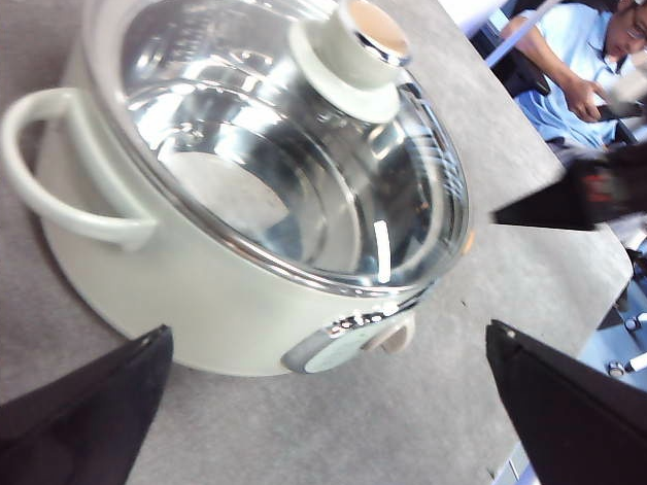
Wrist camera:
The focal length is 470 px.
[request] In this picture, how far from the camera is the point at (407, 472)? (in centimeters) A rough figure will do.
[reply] It's 35 centimeters away.
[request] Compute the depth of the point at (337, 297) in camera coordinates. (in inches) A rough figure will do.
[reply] Around 8 inches.
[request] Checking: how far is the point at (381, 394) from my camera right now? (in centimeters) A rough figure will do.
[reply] I'd estimate 37 centimeters.
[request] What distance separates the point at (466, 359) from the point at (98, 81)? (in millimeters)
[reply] Roughly 384 millimeters.
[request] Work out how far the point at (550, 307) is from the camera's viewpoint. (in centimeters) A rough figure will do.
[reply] 58 centimeters, roughly.
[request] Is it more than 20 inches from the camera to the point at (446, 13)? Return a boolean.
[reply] true
